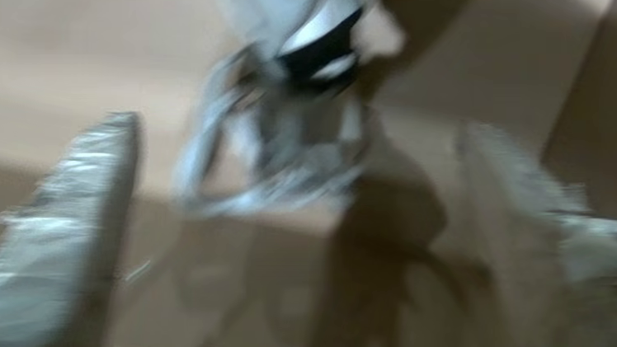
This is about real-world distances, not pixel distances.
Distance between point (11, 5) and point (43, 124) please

6.5 centimeters

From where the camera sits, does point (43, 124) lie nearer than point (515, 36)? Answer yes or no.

No

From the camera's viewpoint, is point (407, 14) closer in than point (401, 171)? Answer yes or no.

Yes

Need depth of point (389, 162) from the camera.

26.7 centimeters

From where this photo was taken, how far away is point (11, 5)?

24.5 centimeters

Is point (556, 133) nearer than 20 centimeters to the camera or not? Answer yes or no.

No

